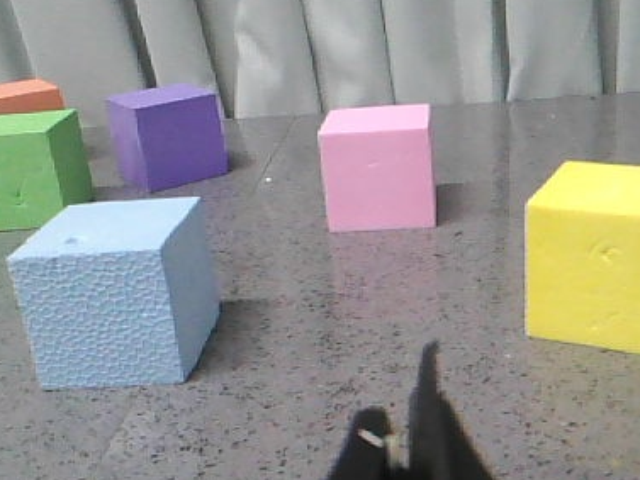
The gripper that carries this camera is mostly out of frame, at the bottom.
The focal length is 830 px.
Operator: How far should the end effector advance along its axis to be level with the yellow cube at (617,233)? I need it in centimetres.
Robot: about 20.2 cm
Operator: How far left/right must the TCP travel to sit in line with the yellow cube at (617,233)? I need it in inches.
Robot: 3.2 in to the right
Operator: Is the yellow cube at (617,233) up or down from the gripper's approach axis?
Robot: down
